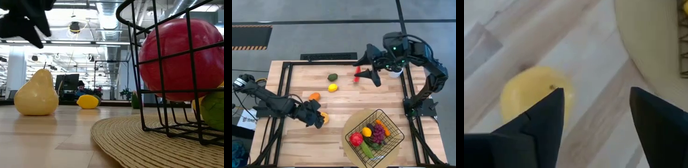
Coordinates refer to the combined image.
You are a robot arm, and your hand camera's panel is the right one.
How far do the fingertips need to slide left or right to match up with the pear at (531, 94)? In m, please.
left by 0.058 m
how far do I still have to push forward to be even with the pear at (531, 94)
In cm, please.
approx. 7.1 cm
